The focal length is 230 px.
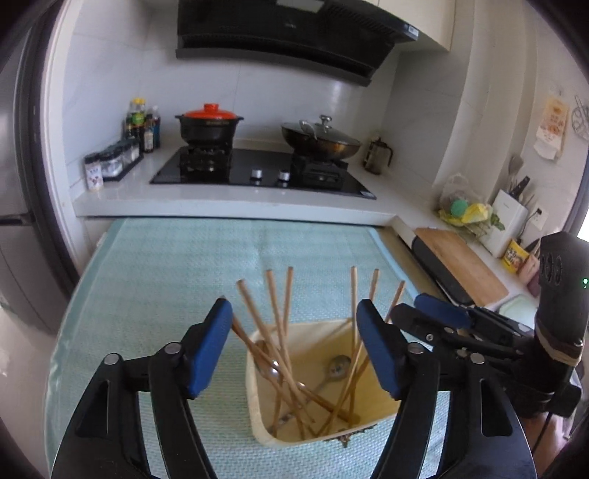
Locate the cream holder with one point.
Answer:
[258,398]

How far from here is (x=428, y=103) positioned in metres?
0.722

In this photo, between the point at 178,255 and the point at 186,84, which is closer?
the point at 178,255

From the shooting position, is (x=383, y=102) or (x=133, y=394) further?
(x=383, y=102)

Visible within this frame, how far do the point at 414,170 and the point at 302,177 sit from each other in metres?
0.520

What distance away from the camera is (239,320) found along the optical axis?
0.360 m

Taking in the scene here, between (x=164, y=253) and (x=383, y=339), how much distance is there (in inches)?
18.67

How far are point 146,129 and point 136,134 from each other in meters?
0.050

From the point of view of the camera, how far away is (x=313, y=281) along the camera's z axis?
47.0 centimetres

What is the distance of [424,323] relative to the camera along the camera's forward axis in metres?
0.128

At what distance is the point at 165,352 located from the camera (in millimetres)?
74

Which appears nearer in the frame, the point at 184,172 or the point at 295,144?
the point at 184,172

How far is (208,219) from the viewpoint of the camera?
1.855 ft

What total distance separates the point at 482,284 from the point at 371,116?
3.223 feet

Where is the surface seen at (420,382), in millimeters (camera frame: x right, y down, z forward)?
(46, 50, 61)

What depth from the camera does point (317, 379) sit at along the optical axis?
0.290 metres

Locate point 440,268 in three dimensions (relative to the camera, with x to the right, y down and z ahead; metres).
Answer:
(0.391, 0.066, 0.507)

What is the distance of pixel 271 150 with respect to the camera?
100.2 centimetres

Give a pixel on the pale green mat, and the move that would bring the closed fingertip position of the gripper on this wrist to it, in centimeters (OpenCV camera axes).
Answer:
(166, 273), offset (-25.0, 2.3, 26.9)
